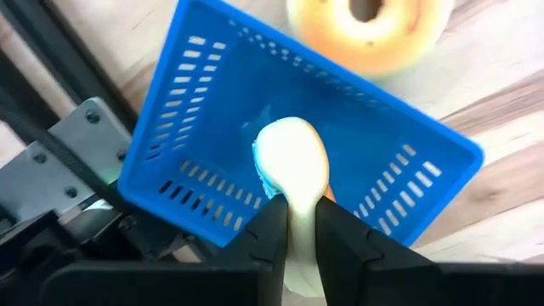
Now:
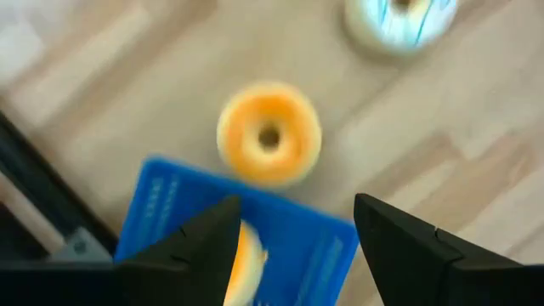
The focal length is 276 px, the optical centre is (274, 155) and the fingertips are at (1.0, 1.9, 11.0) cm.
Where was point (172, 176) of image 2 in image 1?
[220, 30]
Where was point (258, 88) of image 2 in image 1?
out of view
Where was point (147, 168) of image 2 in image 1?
[183, 8]
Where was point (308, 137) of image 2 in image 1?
[435, 4]
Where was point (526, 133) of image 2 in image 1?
out of view
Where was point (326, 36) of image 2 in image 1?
out of view
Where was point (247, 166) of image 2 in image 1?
[328, 34]
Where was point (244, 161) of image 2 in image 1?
[324, 27]
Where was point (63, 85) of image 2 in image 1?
out of view
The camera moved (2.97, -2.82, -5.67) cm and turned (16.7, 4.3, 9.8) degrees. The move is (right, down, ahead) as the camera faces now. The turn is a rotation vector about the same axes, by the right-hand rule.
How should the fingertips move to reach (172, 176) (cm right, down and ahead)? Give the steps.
In image 1: (220, 30)
Lens distortion: small
With the camera's turn undone = (220, 30) rotated by (-16.7, -4.3, -9.8) degrees = (190, 128)
Disparity in y = 128 − 176 = -48 px
Pixels from centre = 128 − 155 = -27 px
Depth = (focal length × move down − pixels from centre × move ahead) / disparity = (276 × (-2.82) − (-27) × (-5.67)) / (-48) = (-778.32 − 153.09) / (-48) = -931.41 / (-48) = 19.4 cm
Right of the camera = (x − centre x) × depth / focal length = (172 − 274) × 19.4 / 276 = -7.2 cm
Down from the camera = (y − centre y) × depth / focal length = (176 − 155) × 19.4 / 276 = 1.5 cm
From the fingertips = (right, down, depth) − fingertips = (-7.2, 1.5, 19.4) − (1.0, 1.9, 11.0) = (-8.2, -0.4, 8.4) cm
Between the fingers? no
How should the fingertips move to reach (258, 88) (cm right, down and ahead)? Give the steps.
In image 1: out of view, so can't triangulate
Depth by eye ≈ 20.7 cm
Right of the camera = (x − centre x) × depth / focal length = (258 − 274) × 20.7 / 276 = -1.2 cm
Down from the camera = (y − centre y) × depth / focal length = (88 − 155) × 20.7 / 276 = -5.0 cm
From the fingertips = (right, down, depth) − fingertips = (-1.2, -5.0, 20.7) − (1.0, 1.9, 11.0) = (-2.2, -6.9, 9.7) cm
Between the fingers? no
